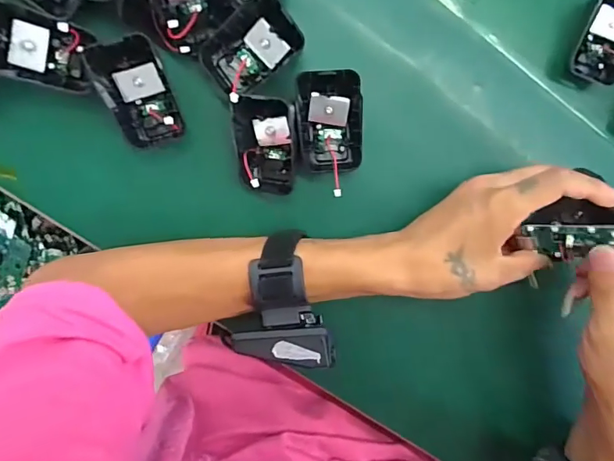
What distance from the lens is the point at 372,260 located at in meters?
0.299

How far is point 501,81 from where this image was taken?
34.5cm

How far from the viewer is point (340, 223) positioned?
0.358 metres

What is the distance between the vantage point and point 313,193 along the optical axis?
0.359 meters

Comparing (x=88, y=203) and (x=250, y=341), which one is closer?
(x=250, y=341)

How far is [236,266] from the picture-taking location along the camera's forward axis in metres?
0.306

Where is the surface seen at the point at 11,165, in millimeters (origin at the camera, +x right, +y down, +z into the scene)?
(-207, -46, 357)

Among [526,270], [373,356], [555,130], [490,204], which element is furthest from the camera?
[373,356]

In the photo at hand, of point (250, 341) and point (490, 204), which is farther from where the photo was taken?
point (250, 341)

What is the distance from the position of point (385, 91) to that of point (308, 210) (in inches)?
4.25

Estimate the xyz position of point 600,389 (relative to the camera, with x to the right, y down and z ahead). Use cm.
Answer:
(19.7, 10.7, 28.5)

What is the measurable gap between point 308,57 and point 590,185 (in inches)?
8.54

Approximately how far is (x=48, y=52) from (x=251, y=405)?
1.075ft

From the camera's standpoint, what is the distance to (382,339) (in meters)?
0.406

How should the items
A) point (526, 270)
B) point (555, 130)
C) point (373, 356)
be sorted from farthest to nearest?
point (373, 356) > point (555, 130) > point (526, 270)

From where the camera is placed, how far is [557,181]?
257 mm

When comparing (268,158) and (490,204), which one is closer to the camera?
(490,204)

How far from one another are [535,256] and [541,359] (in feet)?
0.399

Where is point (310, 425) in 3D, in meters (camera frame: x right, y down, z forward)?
(0.005, 0.184, 0.433)

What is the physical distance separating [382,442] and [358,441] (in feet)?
0.084

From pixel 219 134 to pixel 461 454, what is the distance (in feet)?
1.095

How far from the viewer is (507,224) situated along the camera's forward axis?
27.5cm

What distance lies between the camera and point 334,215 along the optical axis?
35.9 cm
